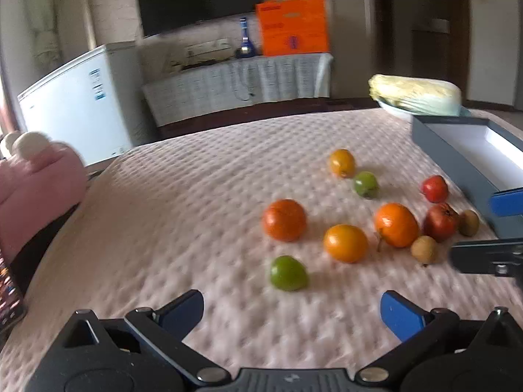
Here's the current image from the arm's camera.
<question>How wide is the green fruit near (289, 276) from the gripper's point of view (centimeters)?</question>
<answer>Approx. 2.8 centimeters.</answer>
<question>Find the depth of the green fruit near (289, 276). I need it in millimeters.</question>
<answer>Approx. 202 millimeters.</answer>
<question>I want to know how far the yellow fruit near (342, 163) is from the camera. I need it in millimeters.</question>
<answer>Approx. 313 millimeters.</answer>
